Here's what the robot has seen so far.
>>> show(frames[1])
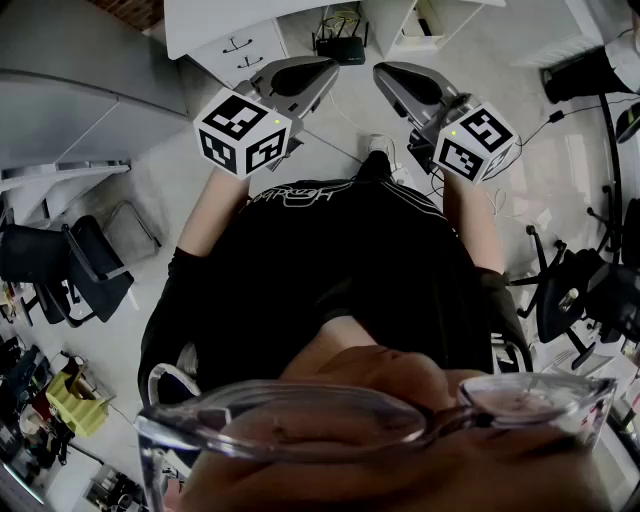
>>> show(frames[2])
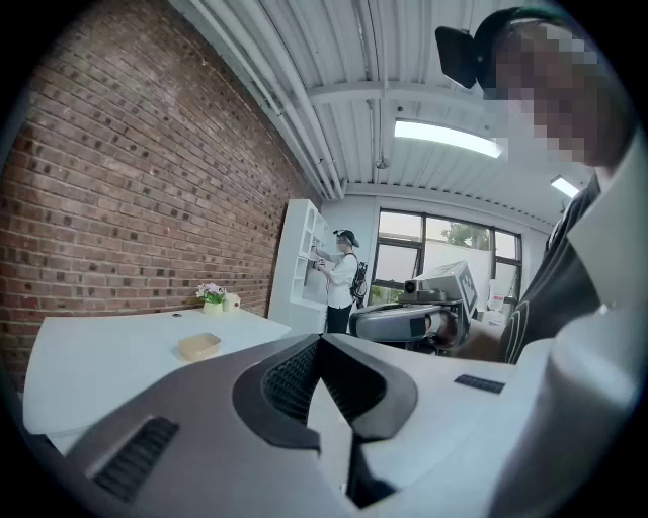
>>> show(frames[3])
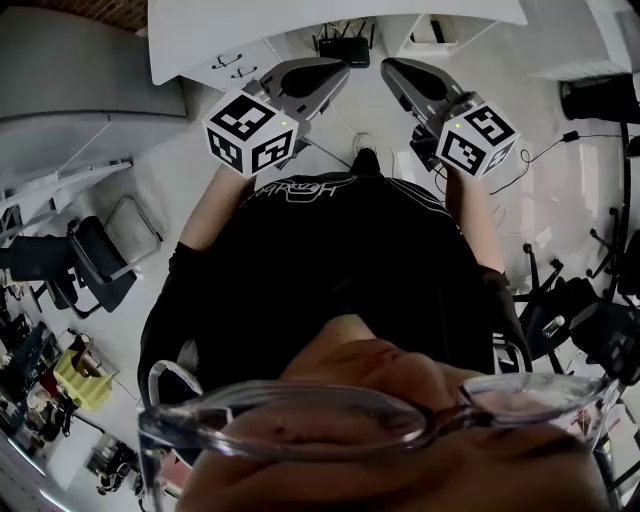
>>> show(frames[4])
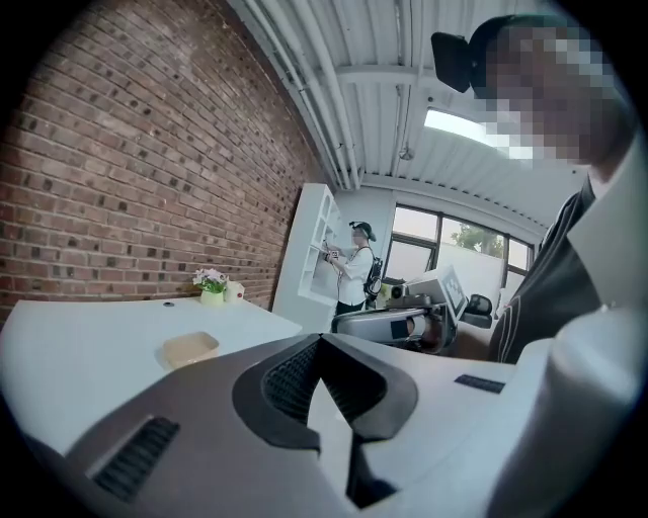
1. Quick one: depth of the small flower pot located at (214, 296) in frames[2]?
about 0.84 m
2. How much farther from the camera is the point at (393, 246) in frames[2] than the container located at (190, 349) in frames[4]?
2.57 m
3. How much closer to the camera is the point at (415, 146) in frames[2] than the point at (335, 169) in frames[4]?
0.53 m
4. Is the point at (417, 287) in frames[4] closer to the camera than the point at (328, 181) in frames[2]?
yes
